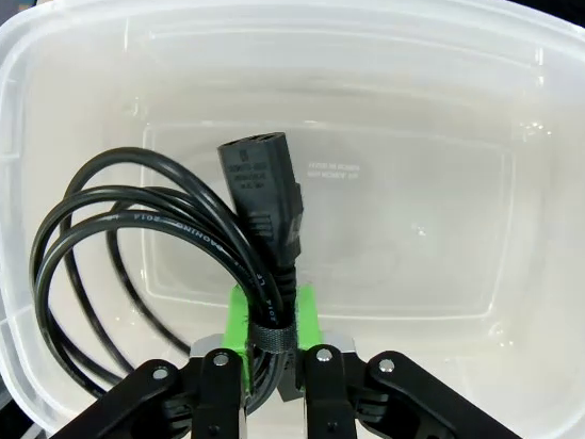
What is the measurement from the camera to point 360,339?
255 millimetres

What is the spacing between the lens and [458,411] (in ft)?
0.271

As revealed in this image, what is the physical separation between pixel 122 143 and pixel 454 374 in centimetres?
26.2

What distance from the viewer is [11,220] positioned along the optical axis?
0.153 m

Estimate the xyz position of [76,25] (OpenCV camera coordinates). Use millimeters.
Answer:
(-86, -78, 124)

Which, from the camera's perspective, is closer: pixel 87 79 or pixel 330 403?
pixel 330 403

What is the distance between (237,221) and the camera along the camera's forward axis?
0.128 meters

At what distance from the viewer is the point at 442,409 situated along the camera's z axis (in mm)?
84

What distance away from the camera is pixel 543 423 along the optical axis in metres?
0.166

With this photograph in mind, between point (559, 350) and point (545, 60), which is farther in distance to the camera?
point (559, 350)

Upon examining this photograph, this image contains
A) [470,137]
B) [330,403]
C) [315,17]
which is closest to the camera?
[330,403]

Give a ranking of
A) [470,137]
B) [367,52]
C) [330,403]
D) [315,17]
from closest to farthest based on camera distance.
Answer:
[330,403], [315,17], [367,52], [470,137]

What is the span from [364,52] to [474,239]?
0.142 m

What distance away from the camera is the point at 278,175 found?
119mm

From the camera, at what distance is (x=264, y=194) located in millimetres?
122

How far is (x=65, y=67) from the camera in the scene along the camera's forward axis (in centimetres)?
15.3

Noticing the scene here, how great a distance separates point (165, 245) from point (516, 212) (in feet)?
0.762

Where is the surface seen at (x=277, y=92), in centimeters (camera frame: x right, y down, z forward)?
(-0.8, -7.3, 21.4)

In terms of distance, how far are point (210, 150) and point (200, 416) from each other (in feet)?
0.553

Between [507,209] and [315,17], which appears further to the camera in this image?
[507,209]

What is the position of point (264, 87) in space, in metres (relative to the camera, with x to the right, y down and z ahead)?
(-0.015, -0.075, 0.212)

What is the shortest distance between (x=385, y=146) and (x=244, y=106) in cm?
8.7

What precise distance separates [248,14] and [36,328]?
0.611ft
